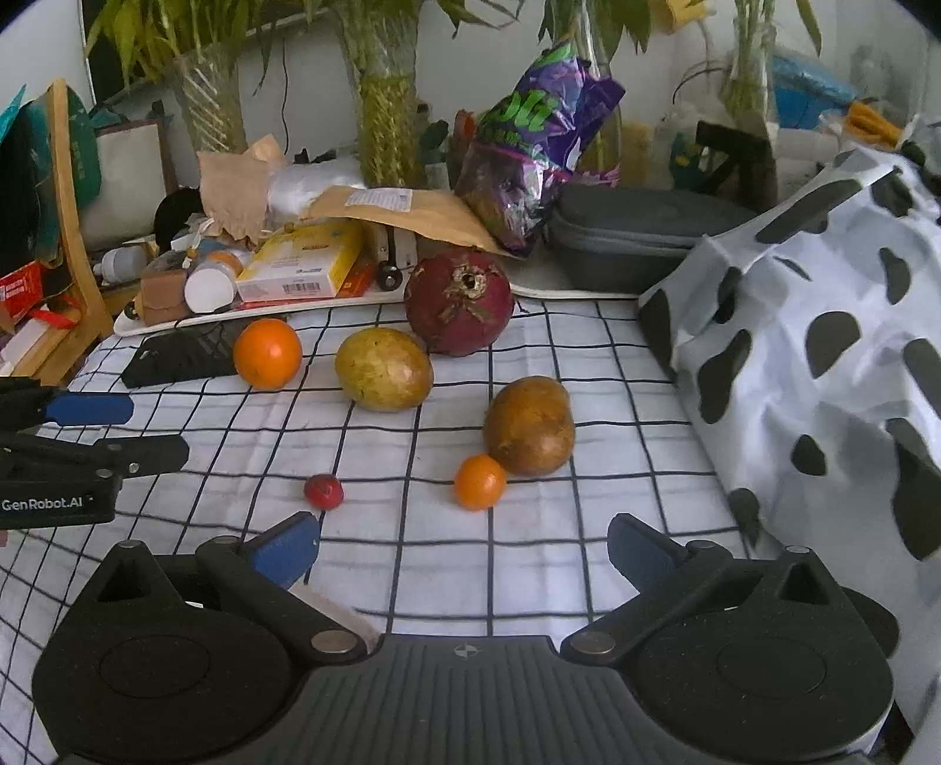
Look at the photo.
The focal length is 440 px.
Is it a mistake to try to cover the small orange fruit at pixel column 481, row 479 with a cloth cut exactly to the outline of the dark red round fruit at pixel column 459, row 298?
A) yes
B) no
B
Which of the dark red round fruit at pixel column 459, row 298 or the small orange fruit at pixel column 481, row 479 would need the larger backdrop to be photographed in full?
A) the dark red round fruit
B) the small orange fruit
A
